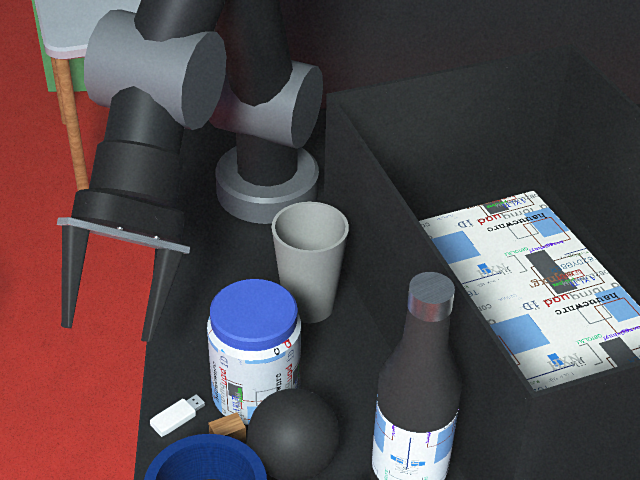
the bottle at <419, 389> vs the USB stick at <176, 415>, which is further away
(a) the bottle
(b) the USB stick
(b)
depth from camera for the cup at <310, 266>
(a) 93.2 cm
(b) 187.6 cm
(a)
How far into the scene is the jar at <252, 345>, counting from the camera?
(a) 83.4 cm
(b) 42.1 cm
(a)
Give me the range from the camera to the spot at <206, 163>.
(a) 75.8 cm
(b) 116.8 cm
(b)
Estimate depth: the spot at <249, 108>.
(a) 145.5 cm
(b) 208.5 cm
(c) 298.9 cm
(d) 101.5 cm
(d)
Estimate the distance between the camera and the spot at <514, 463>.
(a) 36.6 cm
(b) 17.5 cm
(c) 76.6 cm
(c)
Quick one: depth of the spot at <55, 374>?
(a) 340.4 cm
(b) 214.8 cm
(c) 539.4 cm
(b)
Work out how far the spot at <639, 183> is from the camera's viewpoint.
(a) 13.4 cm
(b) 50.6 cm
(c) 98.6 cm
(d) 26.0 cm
(c)
